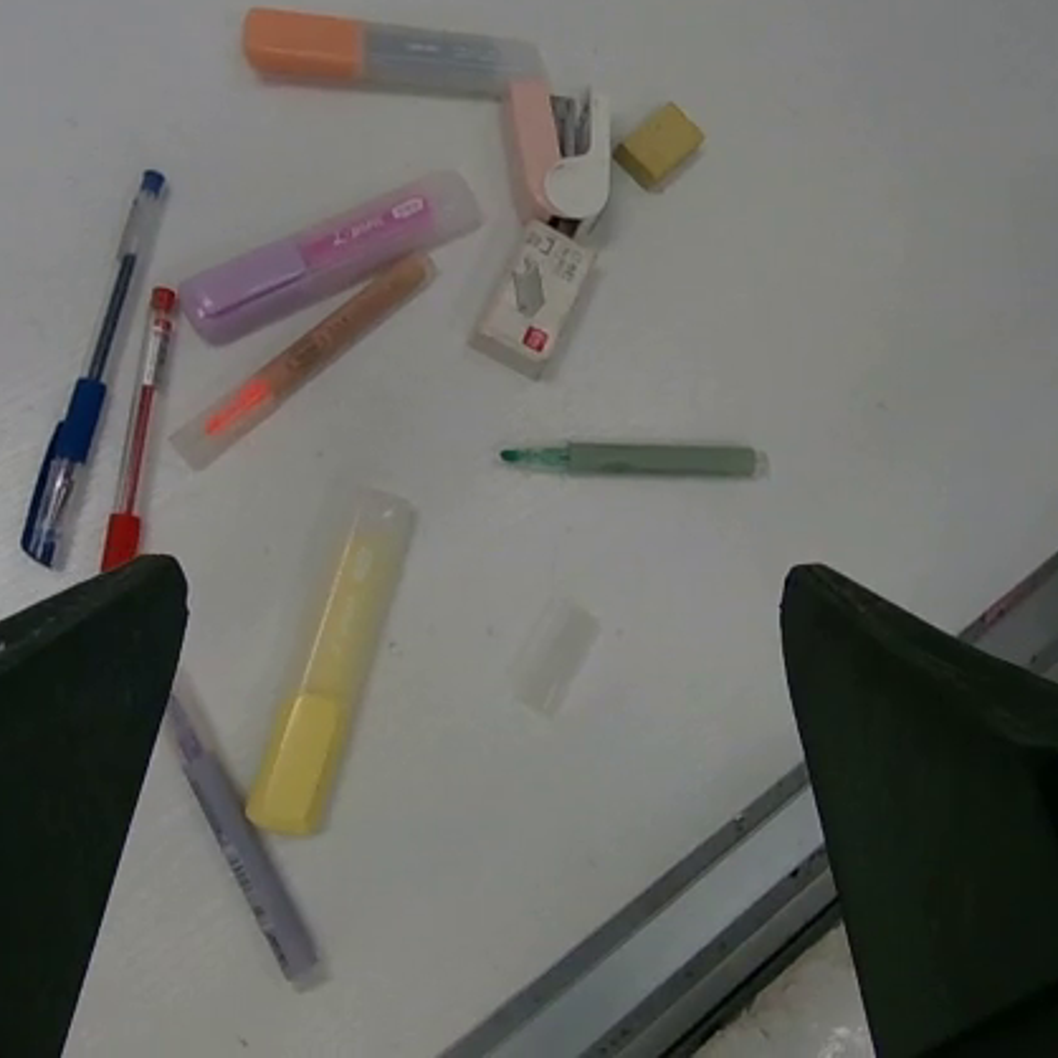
If someone at the camera is told to take the rightmost of the two, which do they pick, the grey-green pen @ (x=578, y=456) or the yellow marker @ (x=307, y=740)?
[a] the grey-green pen [b] the yellow marker
a
If the purple marker @ (x=229, y=299) tows the grey-green pen @ (x=578, y=456) behind it, which way is the pair heading in the image, right or left?
[a] left [b] right
a
Would you need to add to the yellow marker @ (x=307, y=740)'s x-coordinate to reach the centre's x?
[a] yes [b] no
a
If the arm on the image's left takes whichever of the two is further left, which does it take, the purple marker @ (x=229, y=299) or the white eraser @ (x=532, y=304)?
[a] the purple marker [b] the white eraser
a
